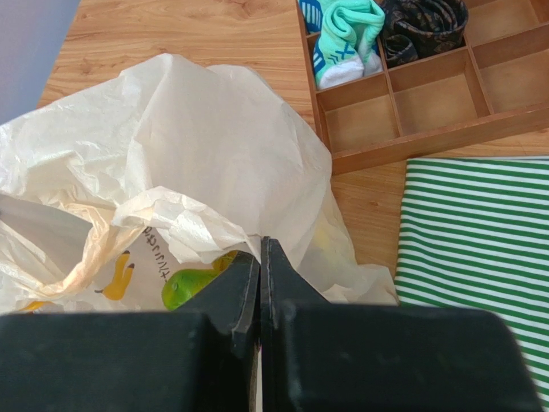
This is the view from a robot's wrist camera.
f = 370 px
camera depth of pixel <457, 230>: 386mm.
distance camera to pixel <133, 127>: 172mm.
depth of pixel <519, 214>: 370mm.
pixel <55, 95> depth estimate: 705mm.
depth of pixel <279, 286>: 94mm.
